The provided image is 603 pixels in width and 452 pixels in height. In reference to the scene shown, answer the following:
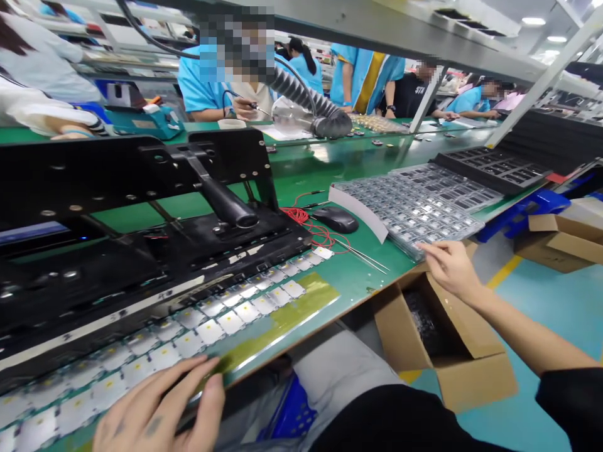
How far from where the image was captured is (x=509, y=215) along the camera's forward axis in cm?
97.5

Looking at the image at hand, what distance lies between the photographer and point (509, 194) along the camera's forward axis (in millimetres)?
454

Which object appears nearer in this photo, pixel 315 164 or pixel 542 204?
pixel 315 164

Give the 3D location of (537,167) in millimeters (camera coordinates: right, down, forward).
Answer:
(835, -282, 512)

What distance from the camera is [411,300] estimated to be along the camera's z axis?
86.0 centimetres

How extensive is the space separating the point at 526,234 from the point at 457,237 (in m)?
1.399

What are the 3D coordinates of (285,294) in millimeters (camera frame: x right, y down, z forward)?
(-22, 135, 309)

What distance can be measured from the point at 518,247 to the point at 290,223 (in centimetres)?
174.4

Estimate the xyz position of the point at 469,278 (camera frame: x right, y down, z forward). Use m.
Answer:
(0.261, 0.112, 0.255)

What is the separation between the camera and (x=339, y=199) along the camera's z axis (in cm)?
45.5

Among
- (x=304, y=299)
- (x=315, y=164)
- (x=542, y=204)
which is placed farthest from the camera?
(x=542, y=204)

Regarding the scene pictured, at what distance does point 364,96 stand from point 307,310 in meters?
1.673

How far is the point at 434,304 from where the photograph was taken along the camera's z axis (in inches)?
32.59

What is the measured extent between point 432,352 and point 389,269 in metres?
0.823

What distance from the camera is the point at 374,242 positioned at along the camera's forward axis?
0.382 m

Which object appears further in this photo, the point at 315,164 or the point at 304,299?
the point at 315,164

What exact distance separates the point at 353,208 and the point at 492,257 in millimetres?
1499

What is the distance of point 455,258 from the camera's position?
0.875 feet

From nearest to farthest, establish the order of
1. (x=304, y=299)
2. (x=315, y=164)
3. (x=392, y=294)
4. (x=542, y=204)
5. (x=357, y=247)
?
(x=304, y=299), (x=357, y=247), (x=392, y=294), (x=315, y=164), (x=542, y=204)

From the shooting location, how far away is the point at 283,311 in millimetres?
293

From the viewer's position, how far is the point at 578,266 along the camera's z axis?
89.6 centimetres

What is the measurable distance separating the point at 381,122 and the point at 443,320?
136.9cm

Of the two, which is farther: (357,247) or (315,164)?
(315,164)
